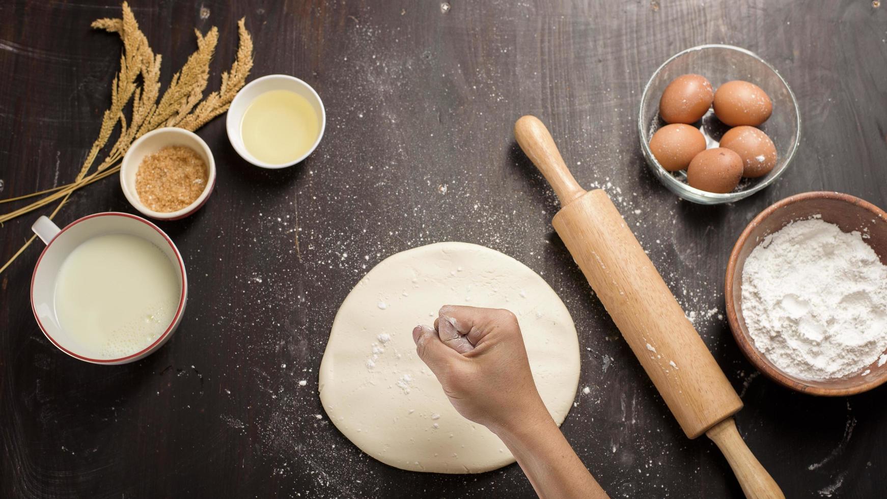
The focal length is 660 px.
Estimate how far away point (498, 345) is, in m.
0.52
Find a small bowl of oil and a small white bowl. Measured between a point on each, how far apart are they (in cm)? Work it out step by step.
Small bowl of oil: pixel (276, 121), depth ≈ 62.4 cm
Small white bowl: pixel (256, 92), depth ≈ 62.1 cm
Offset in the image plane ≈ 3.2 cm
Depth offset = 62.4 − 62.1 = 0.3 cm
Total distance = √(offset in the image plane² + depth offset²) = √(3.2² + 0.3²) = 3.2 cm
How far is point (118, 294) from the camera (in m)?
0.59
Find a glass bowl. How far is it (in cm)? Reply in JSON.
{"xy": [711, 125], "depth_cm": 62.2}
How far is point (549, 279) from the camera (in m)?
0.62
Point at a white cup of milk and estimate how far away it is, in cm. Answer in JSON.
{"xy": [107, 286], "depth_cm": 58.9}
